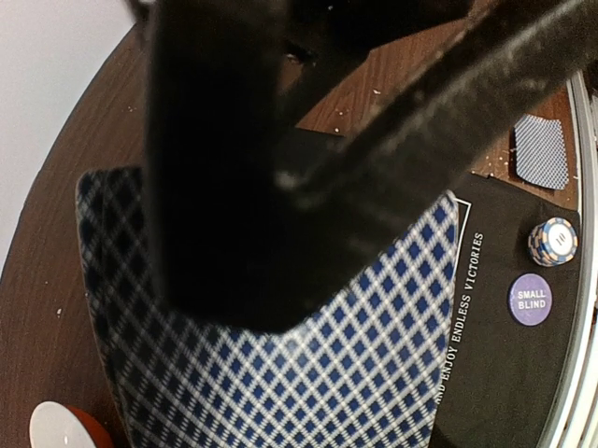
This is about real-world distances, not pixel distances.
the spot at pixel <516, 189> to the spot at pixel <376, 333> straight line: 11 inches
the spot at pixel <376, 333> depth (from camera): 2 inches
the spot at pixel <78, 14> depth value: 13 inches
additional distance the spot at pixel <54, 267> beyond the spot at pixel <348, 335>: 10 inches
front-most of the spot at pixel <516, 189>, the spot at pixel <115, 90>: the spot at pixel <516, 189>
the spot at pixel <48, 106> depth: 13 inches
